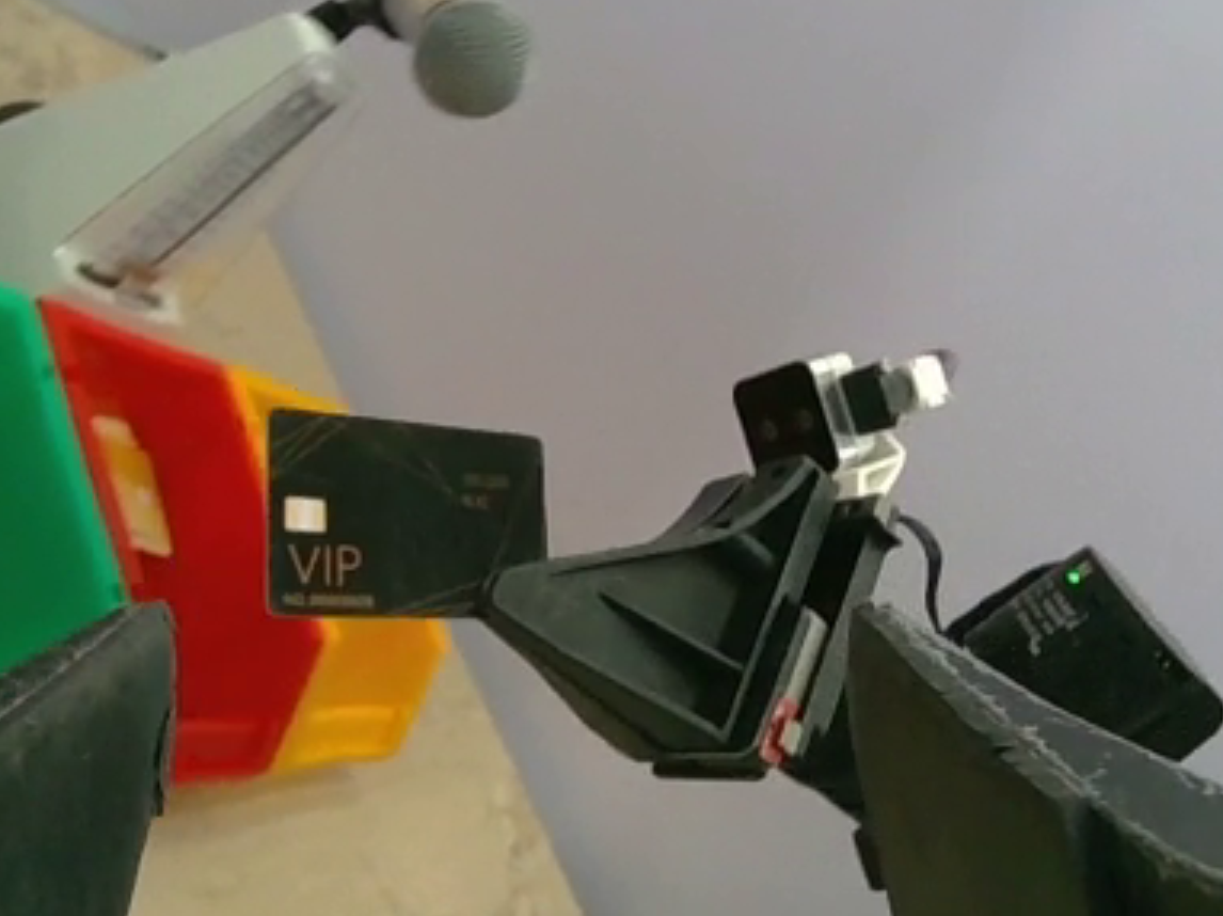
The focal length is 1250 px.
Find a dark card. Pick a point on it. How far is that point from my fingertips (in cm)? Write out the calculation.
Where the fingertips would meet: pixel (505, 633), depth ≈ 14.8 cm
Dark card: pixel (395, 514), depth ≈ 33.3 cm
Ahead = object depth − fingertip depth = 33.3 − 14.8 = 18.5 cm
Right of the fingertips ≈ -3.9 cm
Down from the fingertips ≈ -0.1 cm
Straight-line distance = √(ahead² + right² + down²) = √(18.5² + (-3.9)² + (-0.1)²) = 18.9 cm
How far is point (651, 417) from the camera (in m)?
0.851
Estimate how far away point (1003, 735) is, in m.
0.102
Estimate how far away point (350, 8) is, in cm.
62.3
